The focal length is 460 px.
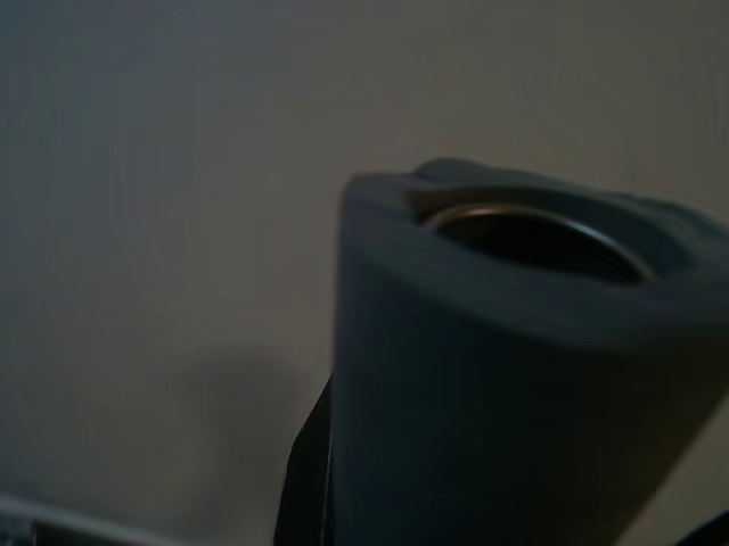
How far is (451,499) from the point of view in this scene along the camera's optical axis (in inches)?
3.21

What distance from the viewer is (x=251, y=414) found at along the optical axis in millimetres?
425

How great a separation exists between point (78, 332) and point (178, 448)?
0.162 m

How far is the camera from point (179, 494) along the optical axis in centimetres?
52.8

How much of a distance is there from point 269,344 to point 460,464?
0.987 ft

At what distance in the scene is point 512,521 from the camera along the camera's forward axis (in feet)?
0.262

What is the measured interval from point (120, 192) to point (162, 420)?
0.248m

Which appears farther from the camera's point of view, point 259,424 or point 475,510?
point 259,424

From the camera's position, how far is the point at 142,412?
44.8 cm

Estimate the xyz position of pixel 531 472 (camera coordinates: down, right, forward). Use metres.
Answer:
(0.038, 0.031, 0.084)

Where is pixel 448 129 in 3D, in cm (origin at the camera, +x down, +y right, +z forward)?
(-7.4, 4.5, 24.7)

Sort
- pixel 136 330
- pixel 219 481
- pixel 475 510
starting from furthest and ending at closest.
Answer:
pixel 219 481, pixel 136 330, pixel 475 510

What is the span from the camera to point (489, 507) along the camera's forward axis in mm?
79

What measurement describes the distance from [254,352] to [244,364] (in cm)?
1.9

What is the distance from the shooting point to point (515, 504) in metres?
0.081

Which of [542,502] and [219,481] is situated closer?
[542,502]

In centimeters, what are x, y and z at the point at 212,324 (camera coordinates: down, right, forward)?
(4.6, -12.0, 36.8)

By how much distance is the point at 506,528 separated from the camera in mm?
82

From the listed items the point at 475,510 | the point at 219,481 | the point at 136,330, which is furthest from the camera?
the point at 219,481

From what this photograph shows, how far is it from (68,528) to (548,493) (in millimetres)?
730

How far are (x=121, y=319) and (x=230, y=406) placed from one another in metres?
0.123

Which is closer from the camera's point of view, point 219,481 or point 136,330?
point 136,330

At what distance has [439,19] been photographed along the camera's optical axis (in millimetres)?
222
